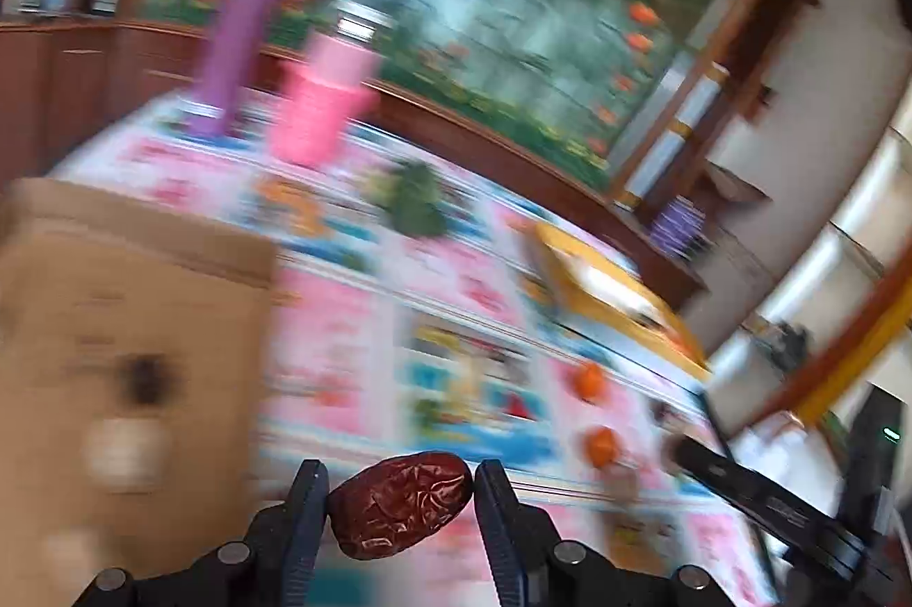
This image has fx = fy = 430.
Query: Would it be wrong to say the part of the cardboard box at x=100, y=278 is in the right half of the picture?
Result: Yes.
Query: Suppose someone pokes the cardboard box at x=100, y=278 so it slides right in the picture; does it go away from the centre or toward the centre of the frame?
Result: Toward the centre.
